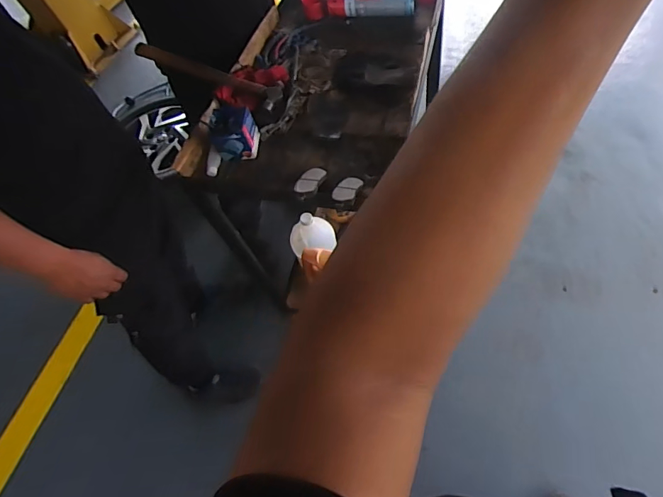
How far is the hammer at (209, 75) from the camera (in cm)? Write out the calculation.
Edge pixels: (135, 51), (281, 94)
Actual span across the view: about 33.8 cm
Span in the image = sqrt((281 - 135)^2 + (94 - 51)^2) = 152 px
Focal length: about 420 px
Distance from the camera = focal length * actual span / span in the image = 420 * 33.8 / 152 = 93.4 cm
